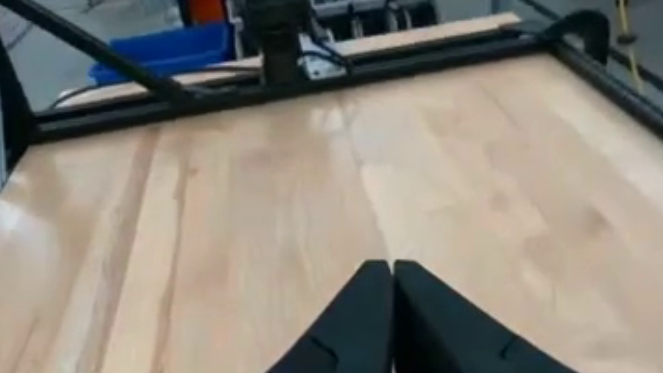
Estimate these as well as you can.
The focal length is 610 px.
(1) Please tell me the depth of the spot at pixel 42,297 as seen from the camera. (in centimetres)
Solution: It's 53.5cm away.
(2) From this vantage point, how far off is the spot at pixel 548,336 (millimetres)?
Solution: Roughly 423mm from the viewpoint.
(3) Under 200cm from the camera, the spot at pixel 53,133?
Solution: yes
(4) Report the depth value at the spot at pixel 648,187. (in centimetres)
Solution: Close to 54.9cm.
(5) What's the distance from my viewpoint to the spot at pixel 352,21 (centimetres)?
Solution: It's about 244.8cm away.
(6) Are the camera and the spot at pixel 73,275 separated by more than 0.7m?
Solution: no
